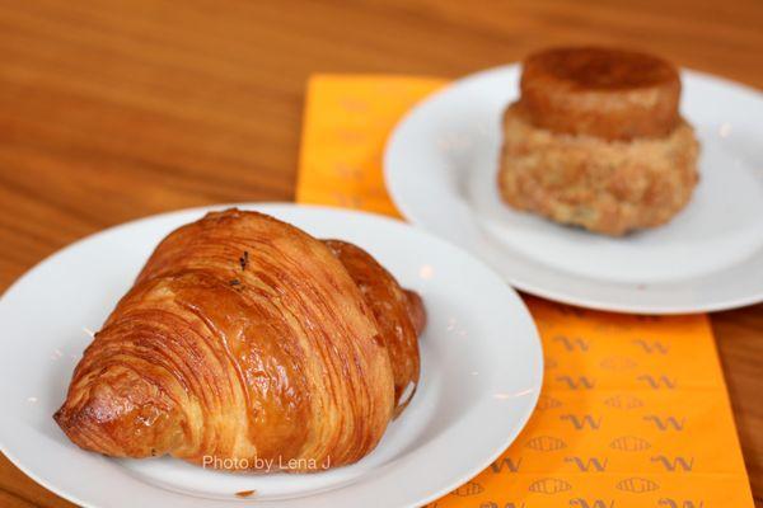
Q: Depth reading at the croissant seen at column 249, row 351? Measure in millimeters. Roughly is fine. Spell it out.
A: Five hundred fifty-three millimetres
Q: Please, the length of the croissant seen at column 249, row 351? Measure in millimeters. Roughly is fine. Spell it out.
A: One hundred thirty millimetres
